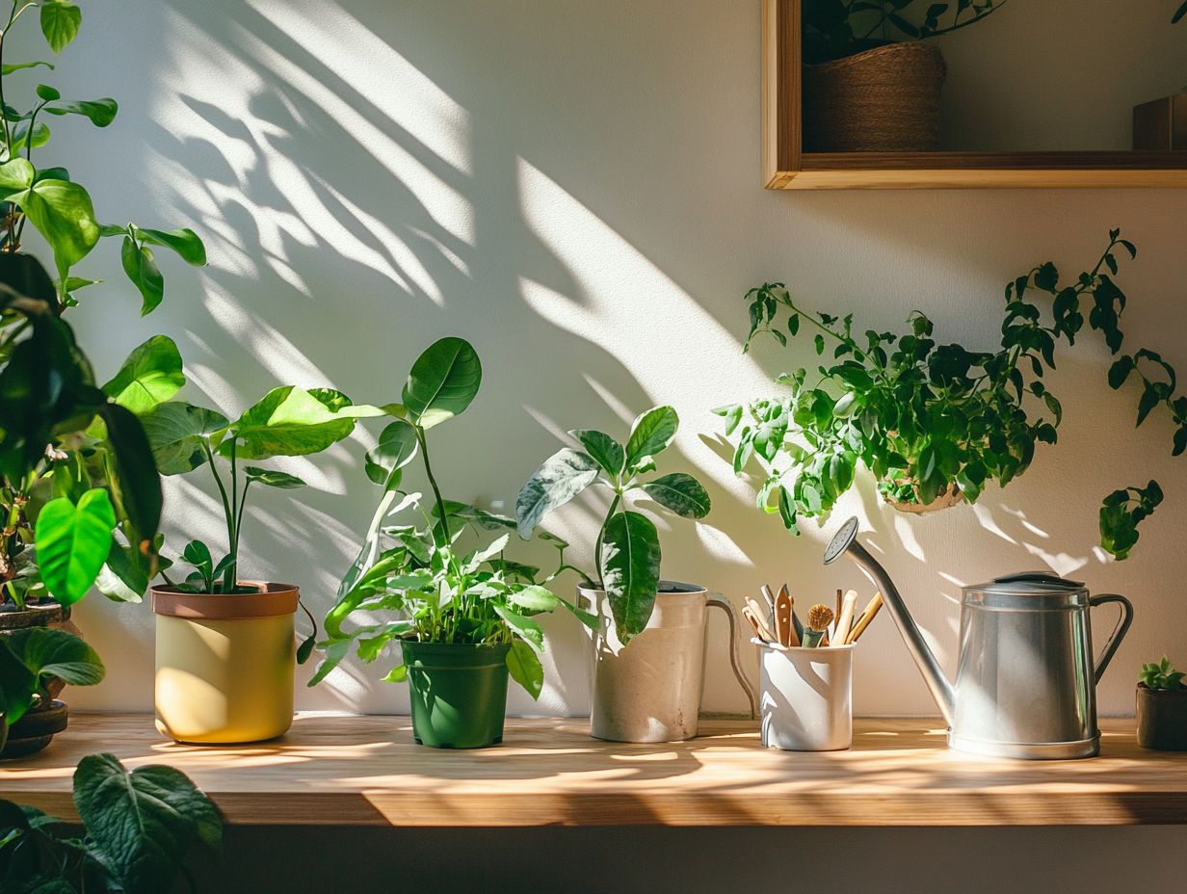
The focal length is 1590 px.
Determine the physical width of the green plastic pot at (x=456, y=694). Answer: Roughly 0.4 feet.
Along its longest axis, how long is the metal watering can? Answer: Roughly 1.1 feet.
From this vantage point, how far off is the metal watering can? Answer: Roughly 5.2 feet.
How far away does the yellow ceramic pot at (x=224, y=664) sit from the point where this was shot? Answer: Roughly 5.3 feet.
How far from the camera would you say the woven basket in picture is? Answer: Roughly 5.5 feet.
I'd like the distance from the camera to the white ceramic cup at (x=806, y=697). Answer: Roughly 5.3 feet.
Could you tell me whether the yellow ceramic pot at (x=224, y=664) would fit into a gap 0.29 feet wide? Write 1 for yes and 0 for no. Answer: 0
